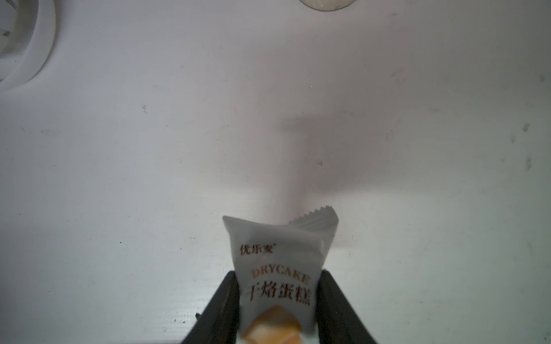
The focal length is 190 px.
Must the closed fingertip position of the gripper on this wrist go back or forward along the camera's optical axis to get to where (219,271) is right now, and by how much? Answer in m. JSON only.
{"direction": "forward", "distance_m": 0.060}

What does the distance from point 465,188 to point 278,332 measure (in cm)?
16.2

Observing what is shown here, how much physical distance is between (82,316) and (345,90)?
276mm

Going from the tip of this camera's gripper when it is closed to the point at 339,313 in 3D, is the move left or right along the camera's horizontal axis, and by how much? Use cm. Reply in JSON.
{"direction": "right", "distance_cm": 2.1}

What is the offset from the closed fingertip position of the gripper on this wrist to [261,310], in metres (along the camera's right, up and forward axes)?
(-0.006, -0.001, -0.019)

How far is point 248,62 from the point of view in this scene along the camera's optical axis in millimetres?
150

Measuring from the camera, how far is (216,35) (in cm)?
15.1

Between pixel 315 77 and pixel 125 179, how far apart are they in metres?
0.169

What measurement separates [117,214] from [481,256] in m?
0.283

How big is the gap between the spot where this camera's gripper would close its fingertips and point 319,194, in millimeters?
71

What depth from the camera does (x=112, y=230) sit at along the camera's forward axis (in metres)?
0.159

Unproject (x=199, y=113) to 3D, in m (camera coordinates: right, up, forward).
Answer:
(-0.060, 0.042, 0.153)

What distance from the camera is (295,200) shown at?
14.9 centimetres

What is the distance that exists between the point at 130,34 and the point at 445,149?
10.15 inches

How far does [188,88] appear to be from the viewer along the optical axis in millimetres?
153

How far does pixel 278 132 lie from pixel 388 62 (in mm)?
96

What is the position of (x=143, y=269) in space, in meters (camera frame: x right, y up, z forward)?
(-0.108, -0.076, 0.158)

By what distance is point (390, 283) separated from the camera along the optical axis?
5.75 inches

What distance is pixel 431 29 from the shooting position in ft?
0.471

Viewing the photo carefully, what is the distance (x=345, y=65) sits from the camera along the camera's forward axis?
0.482ft

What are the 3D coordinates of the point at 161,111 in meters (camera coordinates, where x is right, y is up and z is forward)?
(-0.091, 0.044, 0.154)

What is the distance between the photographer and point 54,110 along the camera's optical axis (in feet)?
0.522
